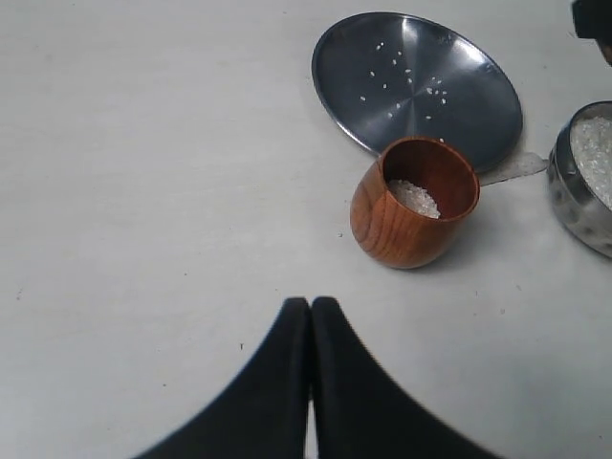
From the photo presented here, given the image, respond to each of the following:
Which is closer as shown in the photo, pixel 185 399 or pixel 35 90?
pixel 185 399

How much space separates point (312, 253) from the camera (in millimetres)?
343

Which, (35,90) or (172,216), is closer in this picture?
(172,216)

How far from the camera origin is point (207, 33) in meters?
0.445

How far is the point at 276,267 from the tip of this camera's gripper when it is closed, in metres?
0.214

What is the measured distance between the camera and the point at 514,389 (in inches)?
12.57

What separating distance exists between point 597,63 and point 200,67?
1.483 feet

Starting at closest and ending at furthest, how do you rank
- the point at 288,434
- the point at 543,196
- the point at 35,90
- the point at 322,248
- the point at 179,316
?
the point at 288,434 → the point at 179,316 → the point at 322,248 → the point at 35,90 → the point at 543,196

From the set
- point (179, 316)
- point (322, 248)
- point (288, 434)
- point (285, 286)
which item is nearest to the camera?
point (288, 434)

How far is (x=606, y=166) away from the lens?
37.7 centimetres

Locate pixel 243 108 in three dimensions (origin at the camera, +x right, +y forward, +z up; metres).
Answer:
(-0.053, 0.405, 0.086)

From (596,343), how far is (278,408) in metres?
0.362

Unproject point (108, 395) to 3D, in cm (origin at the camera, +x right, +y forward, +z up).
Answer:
(-11.1, 27.0, -10.6)

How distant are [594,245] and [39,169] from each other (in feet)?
1.374

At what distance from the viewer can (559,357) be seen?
0.339 meters

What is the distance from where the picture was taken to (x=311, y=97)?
0.428m

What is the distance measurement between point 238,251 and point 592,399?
0.265m

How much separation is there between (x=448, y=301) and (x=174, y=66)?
0.984ft

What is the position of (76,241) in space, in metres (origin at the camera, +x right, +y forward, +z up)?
(-0.151, 0.314, -0.022)

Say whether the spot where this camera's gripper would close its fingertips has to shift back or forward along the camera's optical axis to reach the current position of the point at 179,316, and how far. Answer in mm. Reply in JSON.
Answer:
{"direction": "forward", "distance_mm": 181}

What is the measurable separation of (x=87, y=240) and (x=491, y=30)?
18.95 inches

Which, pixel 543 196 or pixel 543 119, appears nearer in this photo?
pixel 543 196

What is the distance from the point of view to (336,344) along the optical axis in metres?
0.091

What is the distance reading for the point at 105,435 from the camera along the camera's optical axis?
0.852ft

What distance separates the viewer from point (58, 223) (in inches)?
12.52

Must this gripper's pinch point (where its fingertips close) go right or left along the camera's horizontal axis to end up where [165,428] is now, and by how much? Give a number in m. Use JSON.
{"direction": "left", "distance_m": 0.080}

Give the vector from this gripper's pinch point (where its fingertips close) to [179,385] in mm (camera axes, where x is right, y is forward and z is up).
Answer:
(-76, 160, -73)
